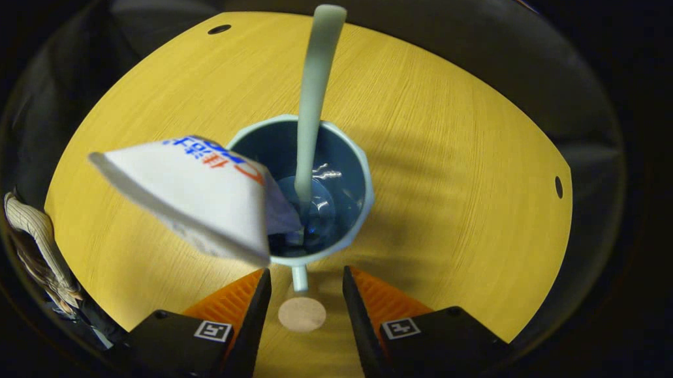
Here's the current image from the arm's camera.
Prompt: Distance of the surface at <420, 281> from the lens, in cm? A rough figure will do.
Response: Looks like 18 cm.

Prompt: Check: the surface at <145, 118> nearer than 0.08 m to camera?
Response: no

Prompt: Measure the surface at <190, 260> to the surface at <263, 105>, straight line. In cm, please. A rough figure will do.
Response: Approximately 20 cm.

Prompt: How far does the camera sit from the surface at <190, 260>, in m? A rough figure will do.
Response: About 0.15 m from the camera.

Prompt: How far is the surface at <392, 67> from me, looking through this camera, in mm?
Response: It's 250 mm away.

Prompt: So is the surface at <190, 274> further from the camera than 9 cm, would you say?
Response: yes

